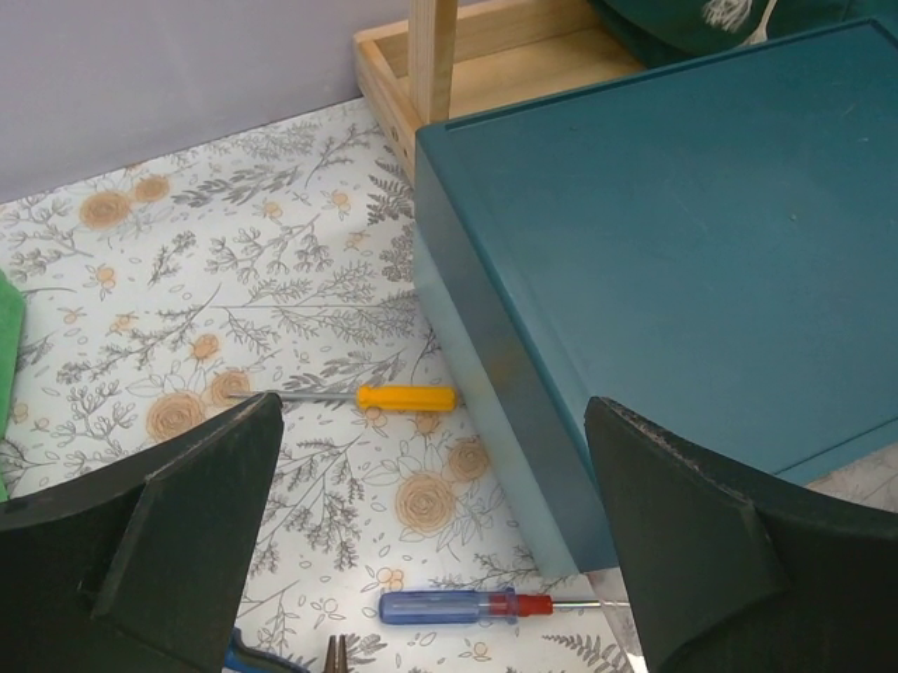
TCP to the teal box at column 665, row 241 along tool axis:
12.8 cm
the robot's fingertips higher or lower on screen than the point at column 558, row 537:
higher
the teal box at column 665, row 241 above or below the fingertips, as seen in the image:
above
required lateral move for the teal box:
right
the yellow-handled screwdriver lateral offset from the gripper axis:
left: 3.2 cm
